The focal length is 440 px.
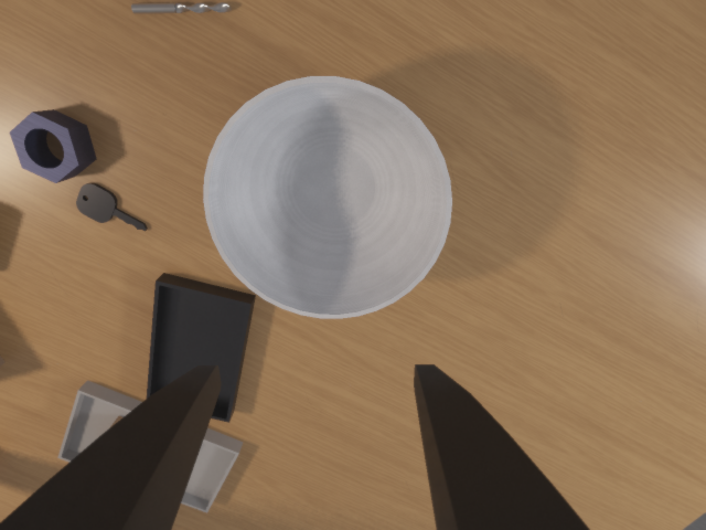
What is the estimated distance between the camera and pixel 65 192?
0.310 m

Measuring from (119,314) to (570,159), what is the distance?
1.150 feet

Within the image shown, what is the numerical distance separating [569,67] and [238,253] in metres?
0.230

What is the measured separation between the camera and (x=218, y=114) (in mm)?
284

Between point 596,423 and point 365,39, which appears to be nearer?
point 365,39

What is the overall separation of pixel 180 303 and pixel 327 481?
21.9 cm

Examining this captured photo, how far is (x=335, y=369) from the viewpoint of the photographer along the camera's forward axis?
360mm

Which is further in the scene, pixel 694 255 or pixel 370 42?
pixel 694 255

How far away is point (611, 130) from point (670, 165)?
4.7 cm

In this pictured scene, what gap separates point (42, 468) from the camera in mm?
423

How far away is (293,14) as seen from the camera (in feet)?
0.850

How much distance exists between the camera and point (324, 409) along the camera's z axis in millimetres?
377

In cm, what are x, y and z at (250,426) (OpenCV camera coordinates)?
(-9.1, 14.4, 38.9)

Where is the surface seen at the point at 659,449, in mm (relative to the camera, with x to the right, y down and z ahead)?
(265, 160, 379)

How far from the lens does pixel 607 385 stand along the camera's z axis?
13.96 inches

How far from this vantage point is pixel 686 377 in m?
0.348

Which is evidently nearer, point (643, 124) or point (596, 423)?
point (643, 124)
